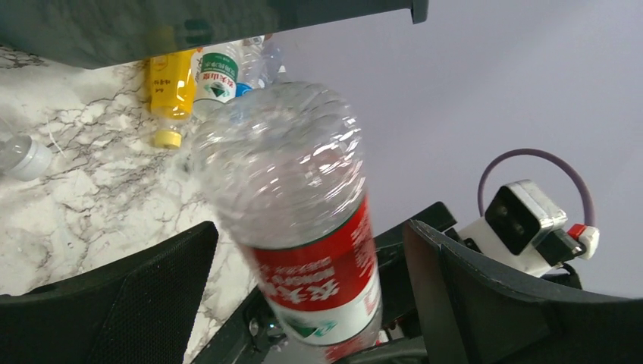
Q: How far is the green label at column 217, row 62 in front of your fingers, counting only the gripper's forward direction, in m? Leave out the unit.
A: 0.395
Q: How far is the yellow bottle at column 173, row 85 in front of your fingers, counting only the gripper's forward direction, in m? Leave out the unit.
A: 0.279
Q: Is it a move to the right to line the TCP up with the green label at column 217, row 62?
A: no
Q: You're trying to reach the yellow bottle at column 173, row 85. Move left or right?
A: left
